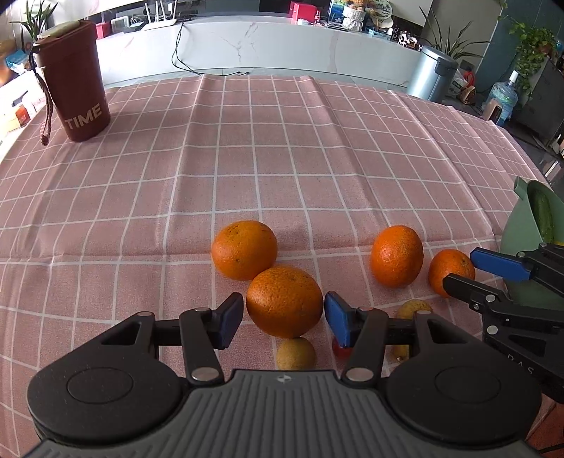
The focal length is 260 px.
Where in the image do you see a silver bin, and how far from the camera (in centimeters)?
(432, 72), 112.9 centimeters

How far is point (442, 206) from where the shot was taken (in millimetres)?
259

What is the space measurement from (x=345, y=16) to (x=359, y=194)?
1.683m

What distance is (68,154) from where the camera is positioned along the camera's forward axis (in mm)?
241

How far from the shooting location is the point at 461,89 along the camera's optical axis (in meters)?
1.577

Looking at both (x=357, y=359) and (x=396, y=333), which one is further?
(x=396, y=333)

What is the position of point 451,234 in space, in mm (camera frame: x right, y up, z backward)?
(176, 1, -236)

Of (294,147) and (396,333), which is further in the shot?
(294,147)

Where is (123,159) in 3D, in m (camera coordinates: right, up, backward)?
(-0.175, 0.083, -0.242)

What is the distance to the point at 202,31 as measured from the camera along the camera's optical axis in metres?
1.069

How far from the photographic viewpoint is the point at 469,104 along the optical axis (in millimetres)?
1700

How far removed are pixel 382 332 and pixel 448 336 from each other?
0.024 metres

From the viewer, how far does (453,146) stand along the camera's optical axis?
35.0 centimetres

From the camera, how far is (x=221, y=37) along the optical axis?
1.127 m

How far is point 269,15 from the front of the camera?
1238 mm

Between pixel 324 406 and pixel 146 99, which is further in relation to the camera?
pixel 146 99

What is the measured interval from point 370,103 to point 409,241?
30.5 cm

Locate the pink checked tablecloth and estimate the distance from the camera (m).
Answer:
(247, 159), 0.259 m

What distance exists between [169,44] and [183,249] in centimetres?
150.4
